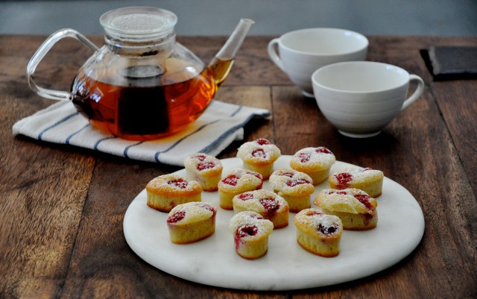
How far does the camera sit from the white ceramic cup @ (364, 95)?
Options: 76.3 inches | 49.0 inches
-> 49.0 inches
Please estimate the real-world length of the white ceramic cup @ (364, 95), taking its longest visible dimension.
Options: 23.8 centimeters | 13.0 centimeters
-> 13.0 centimeters
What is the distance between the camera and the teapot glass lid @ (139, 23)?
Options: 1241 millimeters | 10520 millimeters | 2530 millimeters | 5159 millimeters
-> 1241 millimeters
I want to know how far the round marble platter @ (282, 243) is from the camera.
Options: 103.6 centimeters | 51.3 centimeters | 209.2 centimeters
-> 103.6 centimeters
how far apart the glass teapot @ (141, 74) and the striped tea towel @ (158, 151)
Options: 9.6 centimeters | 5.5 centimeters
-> 9.6 centimeters
